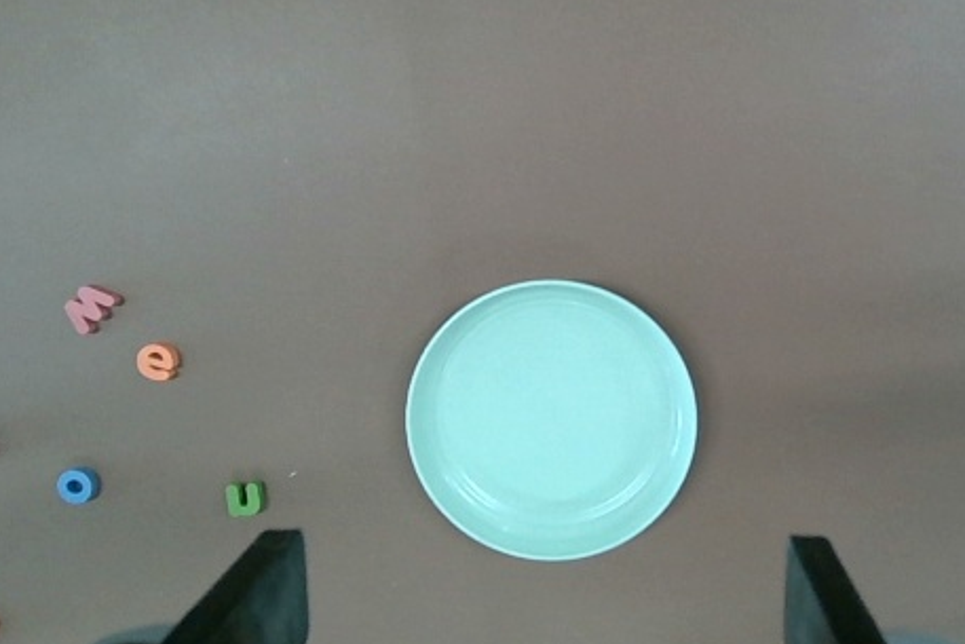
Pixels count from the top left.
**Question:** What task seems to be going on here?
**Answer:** Possibly picking up letters and placing them on the plate.

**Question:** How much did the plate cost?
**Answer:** Can't tell from the photo.

**Question:** What would you say the width of the green plate @ (550, 419) is in mm?
**Answer:** 198mm

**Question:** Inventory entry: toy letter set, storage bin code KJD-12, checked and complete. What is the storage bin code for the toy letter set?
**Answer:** The storage bin code for the toy letter set is KJD-12.

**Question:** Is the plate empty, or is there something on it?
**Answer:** The plate is empty.

